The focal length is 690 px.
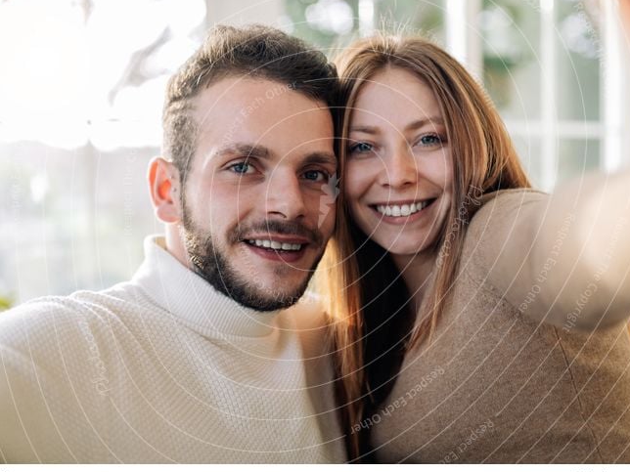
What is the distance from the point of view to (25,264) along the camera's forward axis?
612 mm

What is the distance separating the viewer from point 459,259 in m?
0.57

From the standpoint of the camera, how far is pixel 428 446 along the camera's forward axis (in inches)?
23.1

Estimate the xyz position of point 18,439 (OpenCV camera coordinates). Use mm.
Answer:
(-232, 159, 545)

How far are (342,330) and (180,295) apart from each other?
142 mm

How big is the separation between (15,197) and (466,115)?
403 mm

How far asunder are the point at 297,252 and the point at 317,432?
15 centimetres

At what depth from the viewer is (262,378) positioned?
0.58 meters

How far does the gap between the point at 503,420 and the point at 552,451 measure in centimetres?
5

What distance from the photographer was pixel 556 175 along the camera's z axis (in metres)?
0.60

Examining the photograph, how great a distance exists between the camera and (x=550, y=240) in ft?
1.67

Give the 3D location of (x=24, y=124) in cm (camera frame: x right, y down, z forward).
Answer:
(-25, -10, 60)

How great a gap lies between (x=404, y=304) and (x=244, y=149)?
0.63 ft

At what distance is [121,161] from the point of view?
0.60 meters

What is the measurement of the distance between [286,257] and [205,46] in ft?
0.62

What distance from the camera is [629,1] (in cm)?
62

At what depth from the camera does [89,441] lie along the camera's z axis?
0.56 m

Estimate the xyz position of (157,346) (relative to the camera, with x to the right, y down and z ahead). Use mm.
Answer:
(-126, 89, 559)
